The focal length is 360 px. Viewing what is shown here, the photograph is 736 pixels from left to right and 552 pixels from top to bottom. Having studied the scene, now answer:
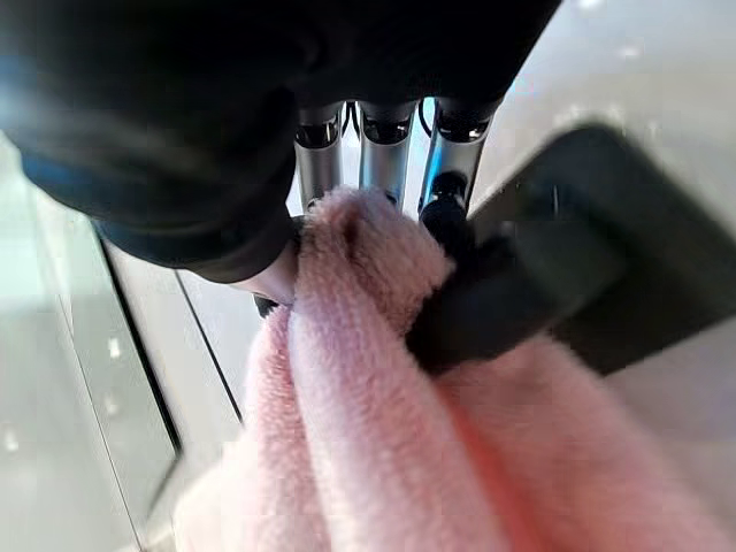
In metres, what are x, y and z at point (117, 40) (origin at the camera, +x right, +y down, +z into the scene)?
(-0.027, -0.030, 0.042)

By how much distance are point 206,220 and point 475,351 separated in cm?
7.6

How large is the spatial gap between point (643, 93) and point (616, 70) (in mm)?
13

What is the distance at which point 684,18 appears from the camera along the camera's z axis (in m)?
0.116

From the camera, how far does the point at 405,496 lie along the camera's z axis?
0.087 m

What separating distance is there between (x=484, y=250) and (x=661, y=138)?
0.082 m

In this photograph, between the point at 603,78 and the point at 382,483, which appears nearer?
the point at 382,483

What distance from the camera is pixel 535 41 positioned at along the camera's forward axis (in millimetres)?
73

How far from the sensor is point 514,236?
0.094m

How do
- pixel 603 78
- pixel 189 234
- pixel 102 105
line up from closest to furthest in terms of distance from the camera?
pixel 102 105 < pixel 189 234 < pixel 603 78

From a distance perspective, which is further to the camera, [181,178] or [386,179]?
[386,179]

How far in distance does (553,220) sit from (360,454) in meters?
0.078

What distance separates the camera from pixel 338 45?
61mm

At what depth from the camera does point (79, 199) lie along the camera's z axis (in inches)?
2.45

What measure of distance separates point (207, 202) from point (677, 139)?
0.485 feet

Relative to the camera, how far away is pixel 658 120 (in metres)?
0.121

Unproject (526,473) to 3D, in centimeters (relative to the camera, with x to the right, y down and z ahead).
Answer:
(5.0, 5.2, 10.4)

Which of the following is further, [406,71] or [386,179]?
[386,179]

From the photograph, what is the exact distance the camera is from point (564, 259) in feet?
0.290

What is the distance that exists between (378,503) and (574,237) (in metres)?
0.081

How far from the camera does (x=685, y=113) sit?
0.116 metres

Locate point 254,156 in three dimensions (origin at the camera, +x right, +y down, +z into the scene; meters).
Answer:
(-0.016, -0.023, 0.061)

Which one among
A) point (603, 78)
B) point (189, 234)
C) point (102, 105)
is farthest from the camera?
point (603, 78)
